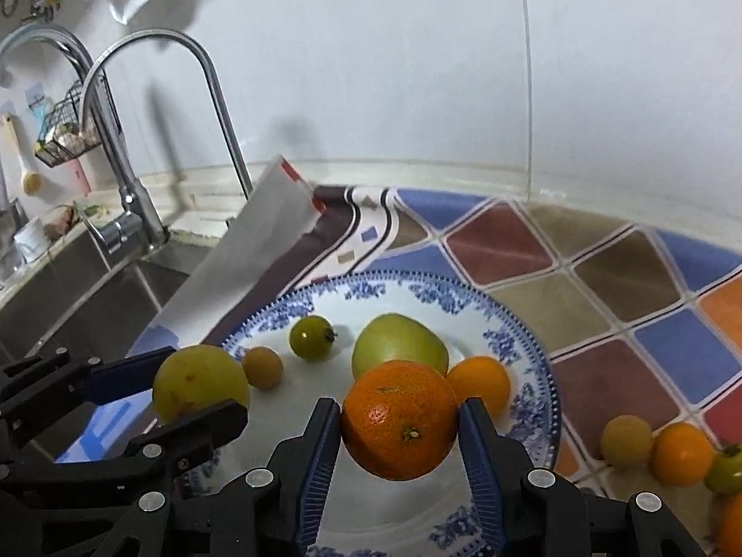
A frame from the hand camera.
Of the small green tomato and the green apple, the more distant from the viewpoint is the small green tomato.
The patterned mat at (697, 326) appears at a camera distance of 0.209 m.
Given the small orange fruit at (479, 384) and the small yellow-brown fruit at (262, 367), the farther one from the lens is the small yellow-brown fruit.
